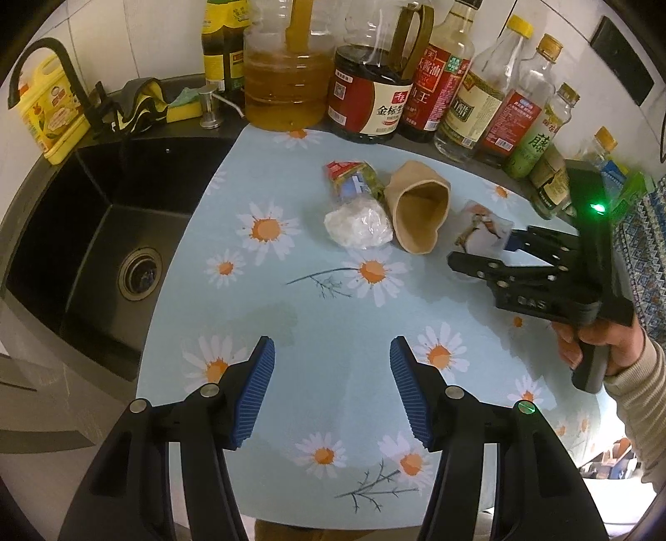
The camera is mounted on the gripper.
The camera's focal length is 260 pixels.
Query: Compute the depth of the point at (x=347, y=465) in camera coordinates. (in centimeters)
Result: I'd estimate 16.2 cm.
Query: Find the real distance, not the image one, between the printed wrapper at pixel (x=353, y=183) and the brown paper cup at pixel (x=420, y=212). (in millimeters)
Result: 71 mm
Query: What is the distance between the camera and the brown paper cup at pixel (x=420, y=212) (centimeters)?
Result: It's about 22.6 cm away.
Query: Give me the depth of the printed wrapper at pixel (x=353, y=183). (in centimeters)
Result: Its depth is about 24.3 cm.
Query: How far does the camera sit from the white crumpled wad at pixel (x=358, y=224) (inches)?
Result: 7.7 in, roughly.
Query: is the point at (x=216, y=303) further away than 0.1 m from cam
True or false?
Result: True
